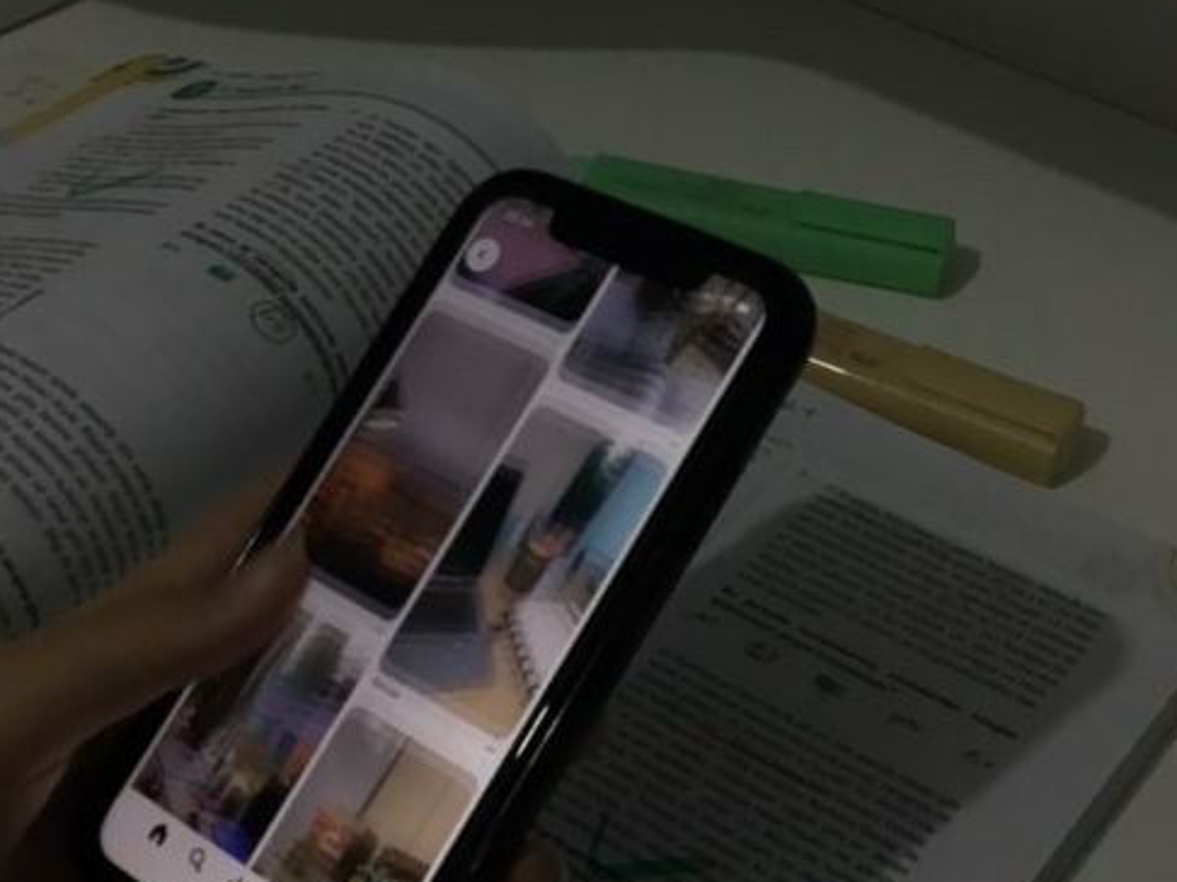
Question: how far is the green highlighter pen at column 790, row 224 from the smartphone at column 454, row 599 in real life
Answer: Approximately 0.229 m

Question: i need the depth for the green highlighter pen at column 790, row 224
Answer: Approximately 0.749 m

Question: need width of the yellow highlighter pen at column 948, row 398
Answer: Approximately 0.019 m

